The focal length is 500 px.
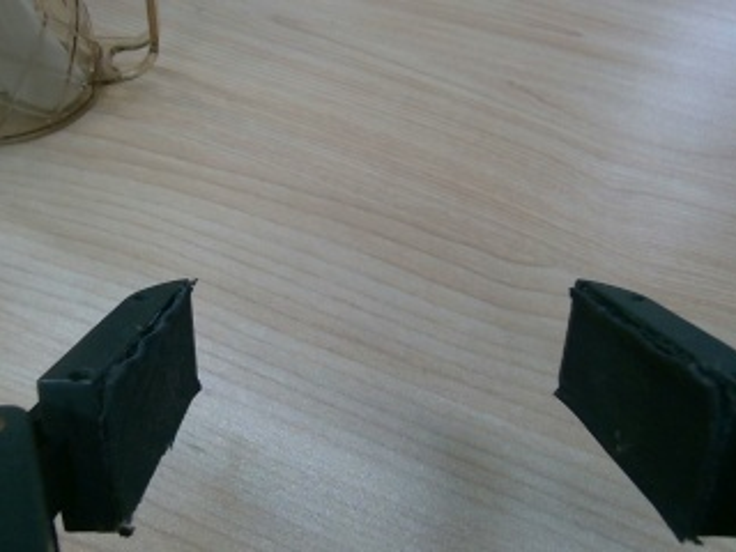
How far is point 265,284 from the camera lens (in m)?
0.154

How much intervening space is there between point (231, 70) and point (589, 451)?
19.6 cm

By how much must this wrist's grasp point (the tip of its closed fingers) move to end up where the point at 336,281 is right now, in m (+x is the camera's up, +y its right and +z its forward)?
(0.005, -0.011, 0.044)

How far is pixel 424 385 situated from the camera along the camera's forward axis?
140mm

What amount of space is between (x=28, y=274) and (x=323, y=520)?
0.375 ft

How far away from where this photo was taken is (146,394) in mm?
73

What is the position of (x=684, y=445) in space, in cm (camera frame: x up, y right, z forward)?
(-2.2, 4.1, 6.7)

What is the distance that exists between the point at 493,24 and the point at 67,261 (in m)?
0.222

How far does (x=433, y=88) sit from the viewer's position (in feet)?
0.715

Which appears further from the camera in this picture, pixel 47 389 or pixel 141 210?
pixel 141 210

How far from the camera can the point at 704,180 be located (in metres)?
0.199

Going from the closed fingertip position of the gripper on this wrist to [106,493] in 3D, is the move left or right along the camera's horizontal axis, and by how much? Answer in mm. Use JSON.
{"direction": "left", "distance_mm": 36}

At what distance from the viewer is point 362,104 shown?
207 mm

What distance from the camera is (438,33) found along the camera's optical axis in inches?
9.60

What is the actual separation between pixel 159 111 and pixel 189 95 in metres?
0.015

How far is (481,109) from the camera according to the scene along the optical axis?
0.213 m

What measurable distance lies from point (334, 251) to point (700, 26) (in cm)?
24.2

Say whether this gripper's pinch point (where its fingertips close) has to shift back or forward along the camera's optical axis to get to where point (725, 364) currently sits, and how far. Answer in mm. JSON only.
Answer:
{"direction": "back", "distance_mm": 47}

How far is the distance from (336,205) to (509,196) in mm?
63

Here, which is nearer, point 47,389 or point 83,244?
point 47,389

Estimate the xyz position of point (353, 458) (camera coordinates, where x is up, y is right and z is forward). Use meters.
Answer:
(-0.046, -0.004, 0.127)

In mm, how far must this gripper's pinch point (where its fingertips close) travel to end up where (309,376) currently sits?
38

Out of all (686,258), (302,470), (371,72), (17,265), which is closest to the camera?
(302,470)

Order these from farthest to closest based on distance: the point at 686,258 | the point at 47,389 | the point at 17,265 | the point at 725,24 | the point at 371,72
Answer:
the point at 725,24, the point at 371,72, the point at 686,258, the point at 17,265, the point at 47,389

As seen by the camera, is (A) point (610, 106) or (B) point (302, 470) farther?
(A) point (610, 106)

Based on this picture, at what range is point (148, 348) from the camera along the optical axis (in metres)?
0.073

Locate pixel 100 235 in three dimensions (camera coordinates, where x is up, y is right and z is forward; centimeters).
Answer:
(1.3, -8.8, 15.7)
